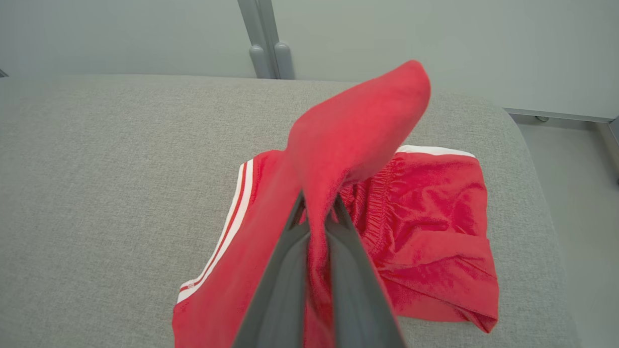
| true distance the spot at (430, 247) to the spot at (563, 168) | 71.5 cm |
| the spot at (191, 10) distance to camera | 48.0 cm |
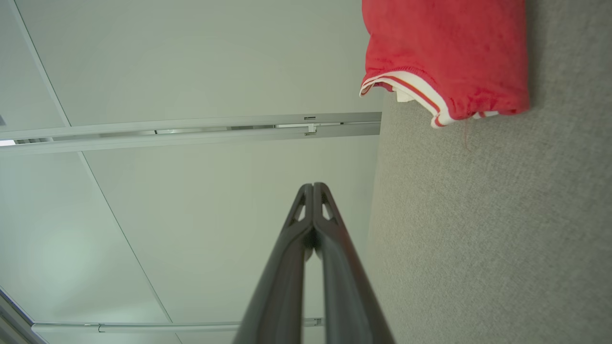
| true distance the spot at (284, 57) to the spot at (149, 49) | 28.3 cm |
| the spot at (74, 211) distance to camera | 61.6 cm |
